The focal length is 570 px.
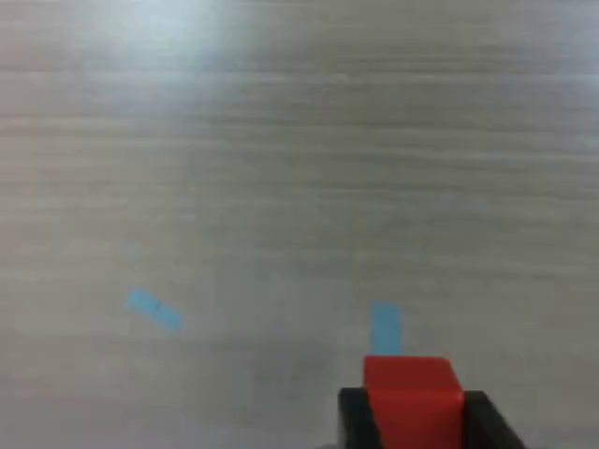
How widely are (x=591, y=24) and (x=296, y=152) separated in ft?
0.36

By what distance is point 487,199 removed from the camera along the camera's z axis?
213 millimetres

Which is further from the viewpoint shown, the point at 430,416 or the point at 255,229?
the point at 255,229

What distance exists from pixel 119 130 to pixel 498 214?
0.474 ft

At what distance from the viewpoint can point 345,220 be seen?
218mm

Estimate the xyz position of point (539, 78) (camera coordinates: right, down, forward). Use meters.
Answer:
(0.084, -0.052, 0.201)

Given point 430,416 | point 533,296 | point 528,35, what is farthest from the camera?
point 533,296

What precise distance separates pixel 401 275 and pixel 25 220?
14.8 centimetres

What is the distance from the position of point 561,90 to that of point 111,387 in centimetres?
20.8

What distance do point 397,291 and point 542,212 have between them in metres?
0.06

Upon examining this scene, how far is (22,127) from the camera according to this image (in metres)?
0.22

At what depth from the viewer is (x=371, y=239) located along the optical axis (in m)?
0.22

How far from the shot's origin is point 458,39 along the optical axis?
0.654 ft

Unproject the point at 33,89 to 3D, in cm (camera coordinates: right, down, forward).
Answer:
(-9.7, -5.0, 21.2)

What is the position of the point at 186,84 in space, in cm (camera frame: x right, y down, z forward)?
(-4.1, -5.1, 20.9)

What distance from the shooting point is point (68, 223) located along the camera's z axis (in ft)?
0.74

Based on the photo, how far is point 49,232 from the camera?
0.23 metres

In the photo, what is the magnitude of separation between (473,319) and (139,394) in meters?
0.14

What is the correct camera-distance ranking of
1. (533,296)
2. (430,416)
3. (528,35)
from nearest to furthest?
(430,416) → (528,35) → (533,296)

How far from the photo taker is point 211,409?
0.24 metres

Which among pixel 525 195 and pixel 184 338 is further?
pixel 184 338

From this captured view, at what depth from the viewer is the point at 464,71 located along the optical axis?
0.662 ft
